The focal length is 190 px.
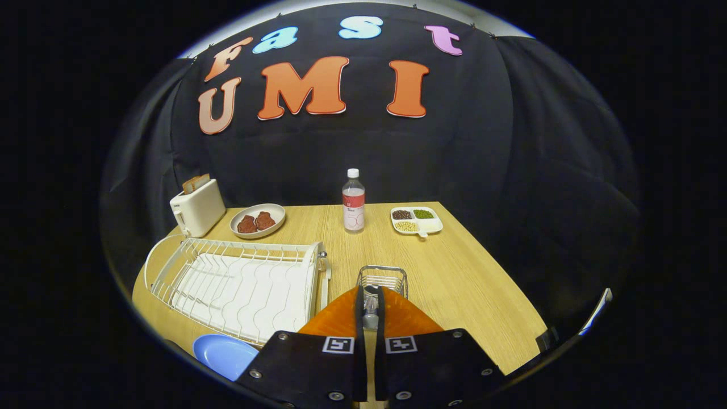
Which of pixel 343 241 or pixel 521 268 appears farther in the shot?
pixel 521 268

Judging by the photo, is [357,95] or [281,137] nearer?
[357,95]

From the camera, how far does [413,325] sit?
0.267 feet

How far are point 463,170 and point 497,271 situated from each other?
53.9 centimetres

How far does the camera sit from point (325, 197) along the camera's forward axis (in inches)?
29.20

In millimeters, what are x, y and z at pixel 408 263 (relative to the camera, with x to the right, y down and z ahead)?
(87, 128, 388)

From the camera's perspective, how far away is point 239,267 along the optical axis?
0.329 m

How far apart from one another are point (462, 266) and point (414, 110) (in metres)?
0.621

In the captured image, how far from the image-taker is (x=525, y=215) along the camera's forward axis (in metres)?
0.584

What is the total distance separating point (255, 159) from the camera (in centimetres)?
62.5

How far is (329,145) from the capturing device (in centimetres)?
63.7

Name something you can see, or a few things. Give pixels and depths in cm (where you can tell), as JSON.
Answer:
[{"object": "wire basket", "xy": [383, 278]}, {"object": "spoon", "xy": [370, 310]}, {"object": "water bottle", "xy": [352, 200]}, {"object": "table", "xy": [454, 267], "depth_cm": 36.9}, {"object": "empty white dish rack", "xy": [239, 284], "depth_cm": 28.5}, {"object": "blue plate", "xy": [224, 353]}]

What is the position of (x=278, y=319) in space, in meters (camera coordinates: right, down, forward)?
(-0.152, 0.206, 0.233)

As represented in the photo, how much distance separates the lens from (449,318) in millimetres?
239

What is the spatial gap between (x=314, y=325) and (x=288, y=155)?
27.56 inches

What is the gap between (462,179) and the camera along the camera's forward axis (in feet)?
2.412

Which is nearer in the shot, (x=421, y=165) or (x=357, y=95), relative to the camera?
(x=357, y=95)

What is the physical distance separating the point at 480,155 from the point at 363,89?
55.8cm
